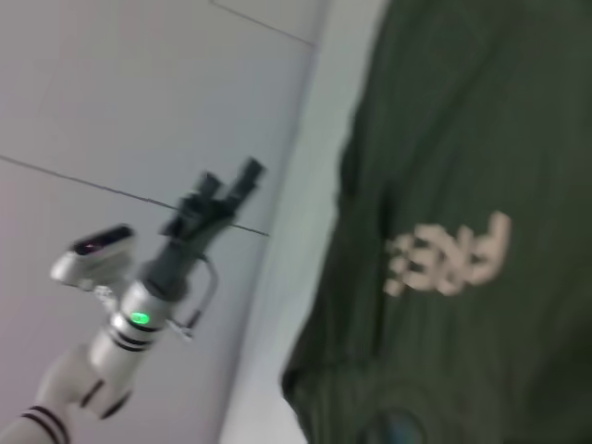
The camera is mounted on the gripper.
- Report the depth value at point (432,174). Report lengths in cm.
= 48.3
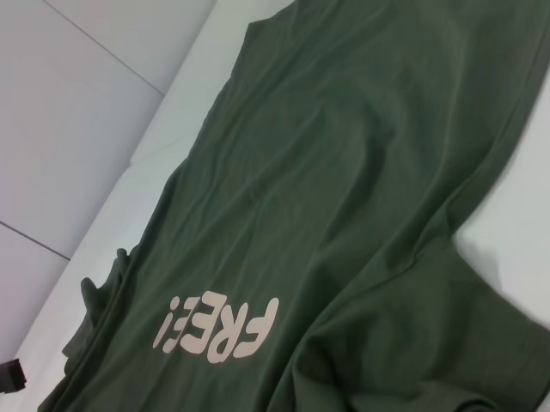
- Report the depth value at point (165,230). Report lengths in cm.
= 62.4
